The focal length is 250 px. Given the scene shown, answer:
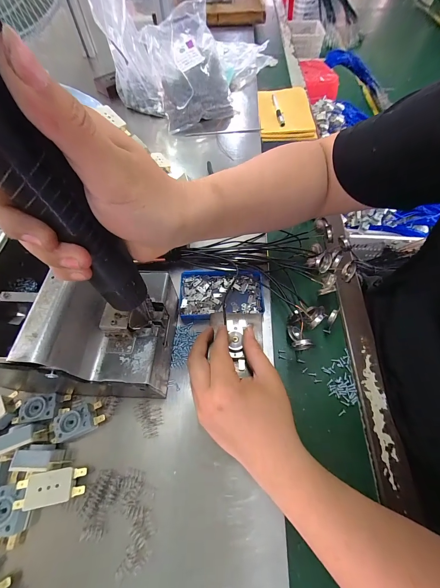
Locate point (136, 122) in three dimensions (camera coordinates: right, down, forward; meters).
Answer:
(-0.214, -0.439, 0.631)

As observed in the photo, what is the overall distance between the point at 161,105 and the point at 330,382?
2.253 feet

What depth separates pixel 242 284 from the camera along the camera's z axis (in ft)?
1.16

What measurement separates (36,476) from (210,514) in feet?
0.55

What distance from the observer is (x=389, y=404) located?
30.0 cm

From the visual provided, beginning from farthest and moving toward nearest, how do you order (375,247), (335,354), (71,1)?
(375,247)
(71,1)
(335,354)

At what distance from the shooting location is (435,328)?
277 mm

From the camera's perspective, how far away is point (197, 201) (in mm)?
176

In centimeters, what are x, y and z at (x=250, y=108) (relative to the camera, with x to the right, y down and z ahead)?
(7.8, -47.3, 62.8)

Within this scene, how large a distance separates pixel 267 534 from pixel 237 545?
0.03 metres

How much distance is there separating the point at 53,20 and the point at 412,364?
1218 mm

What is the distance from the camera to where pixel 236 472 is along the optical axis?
0.25 m

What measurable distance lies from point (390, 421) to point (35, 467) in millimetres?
380

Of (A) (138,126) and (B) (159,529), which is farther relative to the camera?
(A) (138,126)

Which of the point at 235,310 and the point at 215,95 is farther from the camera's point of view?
the point at 215,95

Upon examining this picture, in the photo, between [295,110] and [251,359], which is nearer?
[251,359]

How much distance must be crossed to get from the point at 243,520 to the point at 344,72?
284.7 centimetres

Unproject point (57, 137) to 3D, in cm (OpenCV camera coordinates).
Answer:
(-6.7, -6.4, 10.1)

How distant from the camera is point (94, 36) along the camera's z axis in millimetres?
780

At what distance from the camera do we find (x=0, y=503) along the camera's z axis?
0.754 ft

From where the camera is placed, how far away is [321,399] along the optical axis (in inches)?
11.84

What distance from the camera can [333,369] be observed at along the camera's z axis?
0.32 m

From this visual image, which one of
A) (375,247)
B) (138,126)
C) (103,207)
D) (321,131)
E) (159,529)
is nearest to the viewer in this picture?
(103,207)
